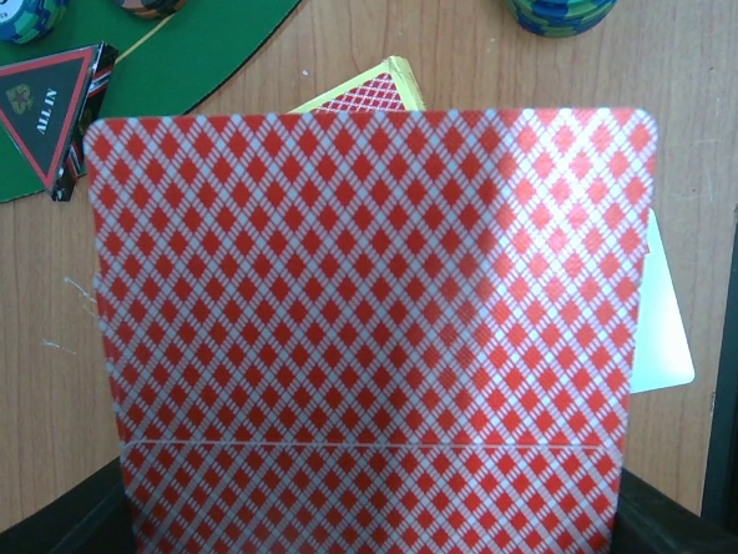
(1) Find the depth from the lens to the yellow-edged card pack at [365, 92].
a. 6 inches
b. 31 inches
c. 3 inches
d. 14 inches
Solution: a
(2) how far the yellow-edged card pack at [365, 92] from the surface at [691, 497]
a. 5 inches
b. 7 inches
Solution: b
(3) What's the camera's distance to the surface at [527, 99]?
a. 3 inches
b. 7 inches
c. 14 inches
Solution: b
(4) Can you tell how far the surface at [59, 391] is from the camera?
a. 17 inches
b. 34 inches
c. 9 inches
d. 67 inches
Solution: c
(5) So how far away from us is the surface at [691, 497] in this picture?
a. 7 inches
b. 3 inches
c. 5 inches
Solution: a
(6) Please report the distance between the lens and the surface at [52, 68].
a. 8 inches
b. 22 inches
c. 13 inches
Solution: a
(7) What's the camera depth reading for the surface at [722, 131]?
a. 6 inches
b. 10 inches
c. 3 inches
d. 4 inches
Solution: a
